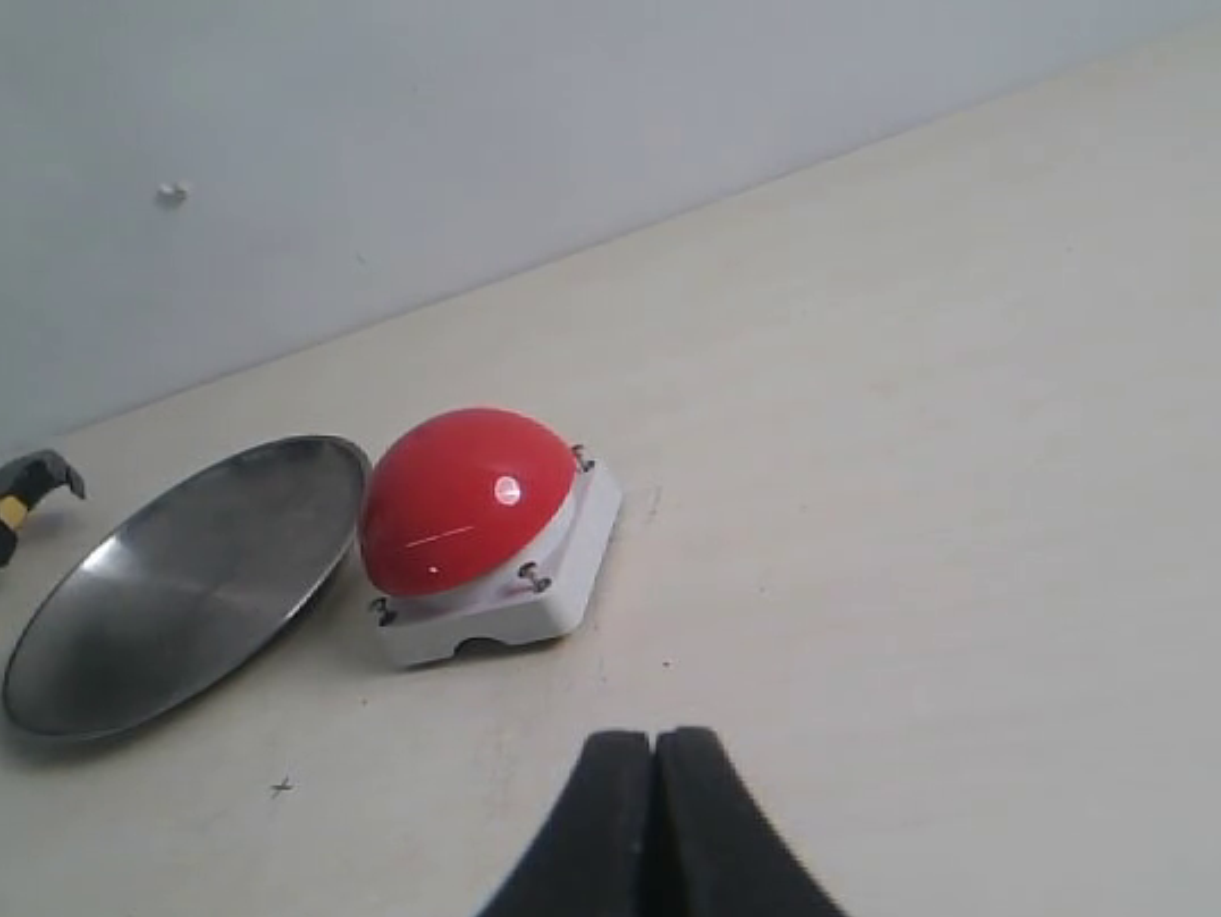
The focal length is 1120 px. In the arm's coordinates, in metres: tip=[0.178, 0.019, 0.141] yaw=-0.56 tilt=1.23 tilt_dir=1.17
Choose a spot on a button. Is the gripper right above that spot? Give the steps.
Button: at (464, 505)
Going straight down, the gripper lands: below the picture
Gap right in the picture ≈ -0.124 m
Gap up in the picture ≈ 0.236 m
Picture right, in the arm's axes = (cos(yaw), sin(yaw)) = (cos(-0.56), sin(-0.56)) = (0.847, -0.531)
Picture up, in the arm's axes = (-sin(yaw), cos(yaw)) = (0.531, 0.847)
Move = gap right * picture right + gap up * picture up = -0.124 * (0.847, -0.531) + 0.236 * (0.531, 0.847) = (0.020, 0.266) m
Goal = tip + move = (0.178, 0.019) + (0.020, 0.266) = (0.198, 0.285) m
Length of the move = sqrt(0.020^2 + 0.266^2) = 0.267 m
Lined up (within 0.02 m)? 0.267 >= 0.02, so no
